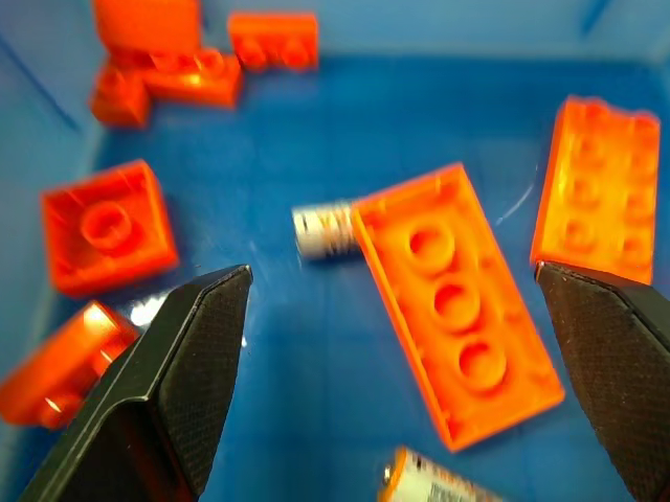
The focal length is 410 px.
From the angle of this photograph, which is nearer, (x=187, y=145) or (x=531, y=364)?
(x=531, y=364)

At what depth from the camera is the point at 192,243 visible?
127 millimetres

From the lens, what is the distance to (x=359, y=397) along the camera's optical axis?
111 millimetres

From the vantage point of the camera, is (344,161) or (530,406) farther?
(344,161)

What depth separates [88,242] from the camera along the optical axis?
0.118 meters

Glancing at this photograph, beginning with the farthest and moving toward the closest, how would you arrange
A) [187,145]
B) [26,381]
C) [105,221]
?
[187,145] > [105,221] > [26,381]

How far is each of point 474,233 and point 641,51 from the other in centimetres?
12.4

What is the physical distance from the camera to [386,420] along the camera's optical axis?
10.8 cm

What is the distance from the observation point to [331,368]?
0.373 feet

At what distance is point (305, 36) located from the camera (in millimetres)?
148

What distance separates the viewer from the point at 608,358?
7.4cm

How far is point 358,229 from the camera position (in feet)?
0.360

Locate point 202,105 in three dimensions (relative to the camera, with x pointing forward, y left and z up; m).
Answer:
(0.150, 0.047, 0.053)

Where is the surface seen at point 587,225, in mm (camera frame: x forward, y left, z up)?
(125, -79, 8)

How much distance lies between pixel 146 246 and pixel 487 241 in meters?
0.096

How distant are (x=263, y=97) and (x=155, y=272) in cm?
7.6

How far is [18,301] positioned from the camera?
11.4 centimetres

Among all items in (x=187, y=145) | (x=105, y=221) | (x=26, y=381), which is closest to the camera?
(x=26, y=381)

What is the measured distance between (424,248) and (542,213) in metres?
0.047

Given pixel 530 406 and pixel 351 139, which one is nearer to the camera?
pixel 530 406

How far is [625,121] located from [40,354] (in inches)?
7.48

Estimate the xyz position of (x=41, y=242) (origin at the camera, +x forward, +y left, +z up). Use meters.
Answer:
(0.121, 0.086, 0.002)

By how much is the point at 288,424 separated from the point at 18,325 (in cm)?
7.9
